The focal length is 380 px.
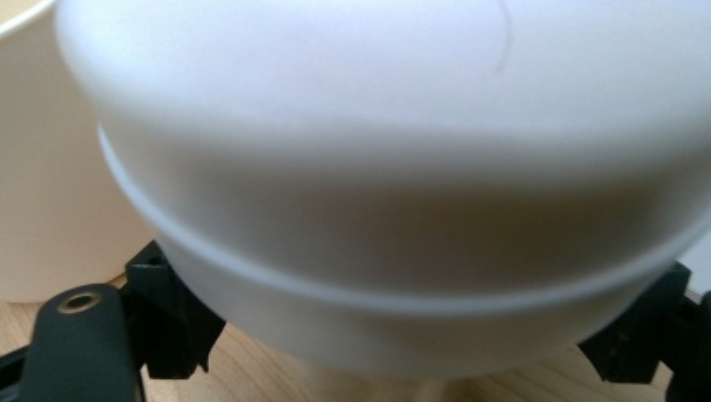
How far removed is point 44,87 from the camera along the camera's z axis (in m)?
0.09

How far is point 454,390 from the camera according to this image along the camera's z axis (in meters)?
0.11

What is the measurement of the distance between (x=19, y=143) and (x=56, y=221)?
0.03 m

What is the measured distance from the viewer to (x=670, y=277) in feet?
0.23

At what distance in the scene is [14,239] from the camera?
0.371 feet

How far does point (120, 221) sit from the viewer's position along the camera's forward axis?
133 millimetres

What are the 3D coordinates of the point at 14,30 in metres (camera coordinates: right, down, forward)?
(-0.080, -0.040, 0.088)

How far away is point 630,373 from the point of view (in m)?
0.07

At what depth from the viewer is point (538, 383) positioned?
0.12m

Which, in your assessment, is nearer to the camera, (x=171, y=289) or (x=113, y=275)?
(x=171, y=289)

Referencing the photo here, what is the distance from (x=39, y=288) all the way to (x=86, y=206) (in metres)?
0.04

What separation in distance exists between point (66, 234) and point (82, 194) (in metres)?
0.01

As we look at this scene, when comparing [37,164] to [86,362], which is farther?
[37,164]

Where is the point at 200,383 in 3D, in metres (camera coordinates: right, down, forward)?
(-0.050, 0.059, 0.122)

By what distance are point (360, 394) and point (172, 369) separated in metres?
0.05

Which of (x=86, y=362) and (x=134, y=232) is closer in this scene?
(x=86, y=362)

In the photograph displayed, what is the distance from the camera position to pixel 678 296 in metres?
0.07

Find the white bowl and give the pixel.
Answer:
(404, 194)
